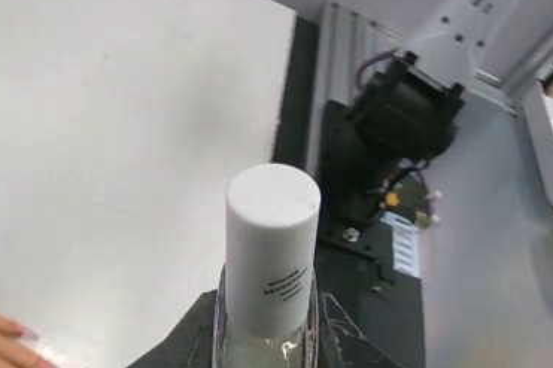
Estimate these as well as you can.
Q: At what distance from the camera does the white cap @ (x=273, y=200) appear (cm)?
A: Roughly 9.1 centimetres
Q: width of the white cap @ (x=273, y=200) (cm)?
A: Roughly 1.4 centimetres
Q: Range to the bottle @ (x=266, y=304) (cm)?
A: Roughly 10.1 centimetres
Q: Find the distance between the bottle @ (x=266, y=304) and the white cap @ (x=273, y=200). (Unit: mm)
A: Roughly 20 millimetres
